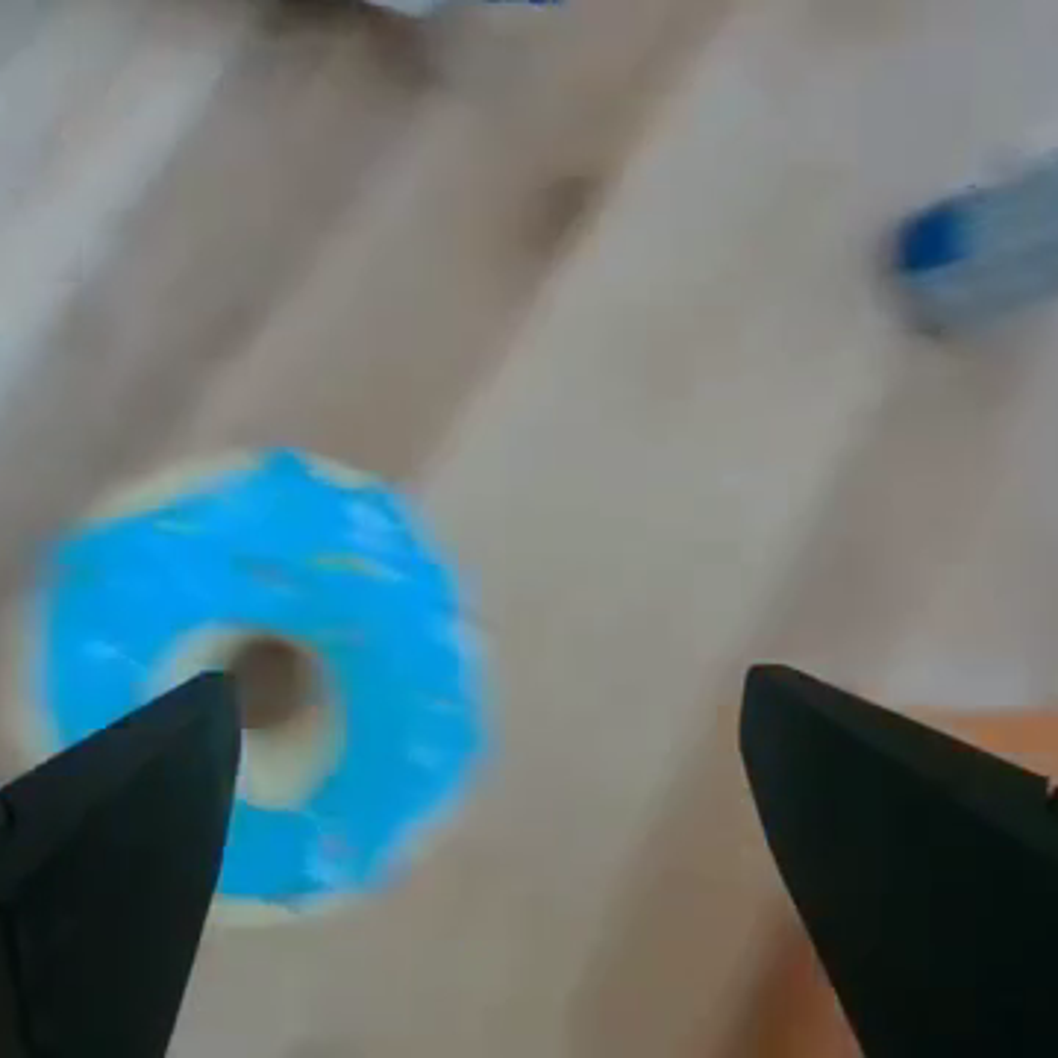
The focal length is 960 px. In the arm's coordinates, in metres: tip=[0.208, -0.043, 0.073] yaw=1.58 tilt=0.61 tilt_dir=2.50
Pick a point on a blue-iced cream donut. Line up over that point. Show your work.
Blue-iced cream donut: pixel (265, 548)
Going straight down, the gripper lands at: (326, 686)
Error right in the picture: about -0.012 m
Error up in the picture: about 0.025 m
Picture right, in the arm's axes = (cos(yaw), sin(yaw)) = (cos(1.58), sin(1.58)) = (-0.009, 1.000)
Picture up, in the arm's axes = (-sin(yaw), cos(yaw)) = (-1.000, -0.009)
Move = error right * picture right + error up * picture up = -0.012 * (-0.009, 1.000) + 0.025 * (-1.000, -0.009) = (-0.025, -0.012) m
Goal = tip + move = (0.208, -0.043) + (-0.025, -0.012) = (0.183, -0.055) m
Distance to move = sqrt((-0.025)^2 + (-0.012)^2) = 0.028 m
Lined up before moving (within 0.02 m)? 0.028 >= 0.02, so no
